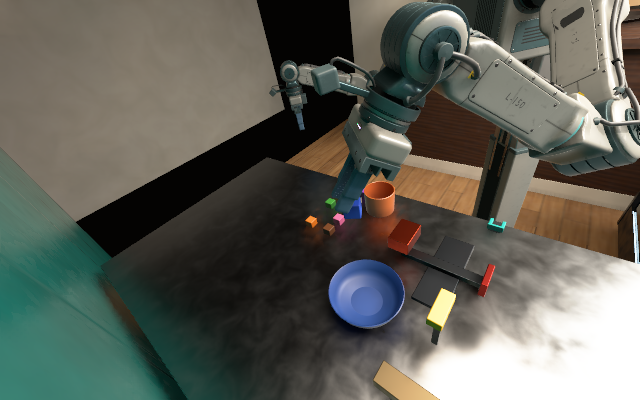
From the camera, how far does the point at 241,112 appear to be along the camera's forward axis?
4.168 m

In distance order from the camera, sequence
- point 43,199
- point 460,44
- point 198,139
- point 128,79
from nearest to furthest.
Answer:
point 460,44 → point 43,199 → point 128,79 → point 198,139

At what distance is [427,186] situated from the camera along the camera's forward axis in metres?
2.369

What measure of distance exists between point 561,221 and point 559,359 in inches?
73.48

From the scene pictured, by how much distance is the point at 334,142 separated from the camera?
11.128 feet

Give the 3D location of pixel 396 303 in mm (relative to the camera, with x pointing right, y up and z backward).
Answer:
(162, -219, -556)

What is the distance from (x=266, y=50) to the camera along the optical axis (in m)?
4.200

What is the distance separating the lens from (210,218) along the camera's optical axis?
0.946 meters

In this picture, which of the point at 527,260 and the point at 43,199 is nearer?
the point at 527,260

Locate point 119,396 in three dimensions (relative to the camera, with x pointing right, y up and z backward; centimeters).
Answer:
(-27.9, -27.3, -36.5)

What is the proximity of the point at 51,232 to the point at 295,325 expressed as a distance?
829mm

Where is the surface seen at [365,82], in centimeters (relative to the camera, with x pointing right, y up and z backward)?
(18.4, 47.6, -106.4)

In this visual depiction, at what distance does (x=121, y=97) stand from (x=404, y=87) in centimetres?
370.9

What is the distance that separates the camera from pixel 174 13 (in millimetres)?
3126

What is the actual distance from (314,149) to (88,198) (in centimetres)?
266.3

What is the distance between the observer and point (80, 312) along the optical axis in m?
0.489

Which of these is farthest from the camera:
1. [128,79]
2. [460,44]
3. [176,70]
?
[176,70]

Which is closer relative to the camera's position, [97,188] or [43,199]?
[43,199]

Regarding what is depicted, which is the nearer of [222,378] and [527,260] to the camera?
[222,378]

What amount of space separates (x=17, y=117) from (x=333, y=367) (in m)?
3.580

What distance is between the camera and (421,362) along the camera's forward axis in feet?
1.580

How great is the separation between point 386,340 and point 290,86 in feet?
3.059

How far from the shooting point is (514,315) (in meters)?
0.517
